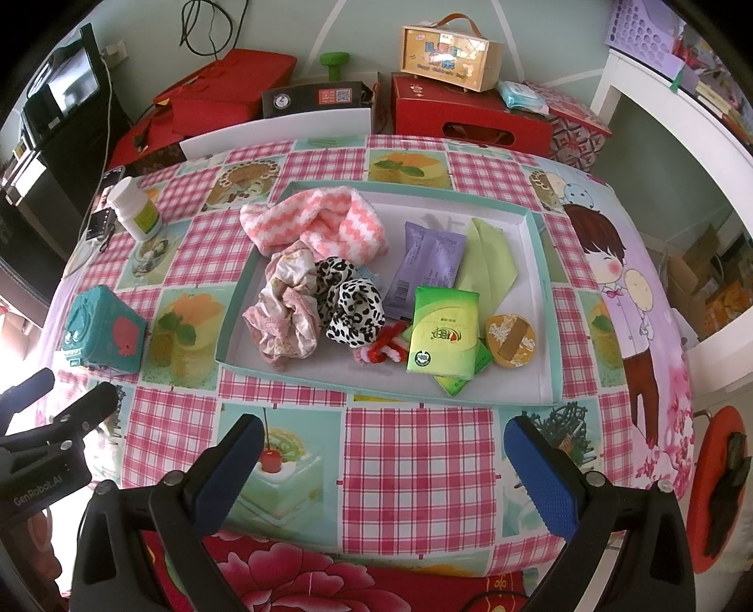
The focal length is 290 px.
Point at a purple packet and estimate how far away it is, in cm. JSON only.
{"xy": [432, 258], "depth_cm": 25.7}
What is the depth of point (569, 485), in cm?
6.0
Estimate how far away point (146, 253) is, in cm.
31.4
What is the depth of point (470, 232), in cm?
29.6
